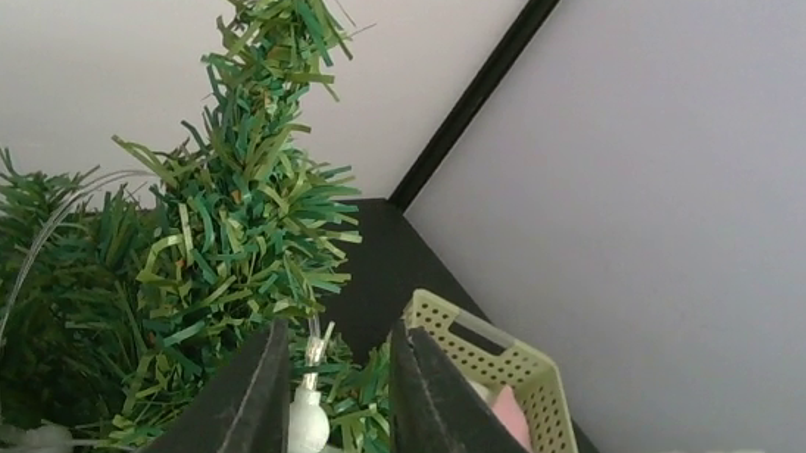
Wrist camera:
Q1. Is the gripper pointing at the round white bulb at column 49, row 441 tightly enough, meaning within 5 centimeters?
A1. no

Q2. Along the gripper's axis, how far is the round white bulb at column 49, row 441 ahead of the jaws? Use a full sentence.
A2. Counting only the direction the gripper points, the round white bulb at column 49, row 441 is ahead of the jaw tips by 4.6 centimeters.

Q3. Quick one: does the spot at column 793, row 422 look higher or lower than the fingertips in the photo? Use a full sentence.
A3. In the photo, the spot at column 793, row 422 appears lower than the fingertips.

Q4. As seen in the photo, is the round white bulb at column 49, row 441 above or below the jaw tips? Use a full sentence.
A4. The round white bulb at column 49, row 441 appears below the jaw tips in the photo.

